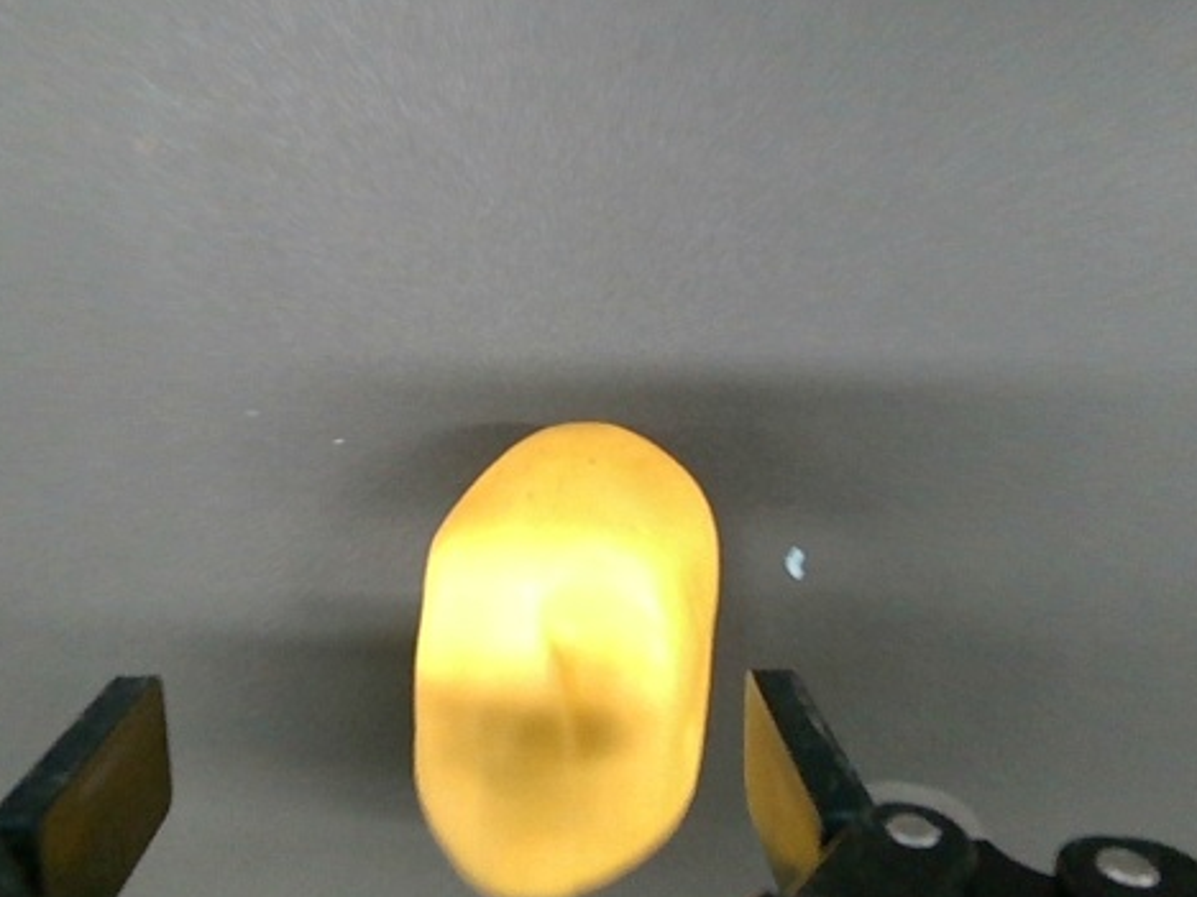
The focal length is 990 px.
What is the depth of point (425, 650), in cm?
17.6
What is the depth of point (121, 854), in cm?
13.4
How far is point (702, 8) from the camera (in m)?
0.21
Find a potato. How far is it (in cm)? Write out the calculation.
Pixel: (569, 660)
Edge pixels: (416, 654), (712, 677)
Span in the image = √((712 - 416)² + (677 - 654)²) = 297 px
Real span ≈ 5.4 cm
Distance = focal length · real span / span in the image = 990 · 5.4 / 297 = 18.0 cm
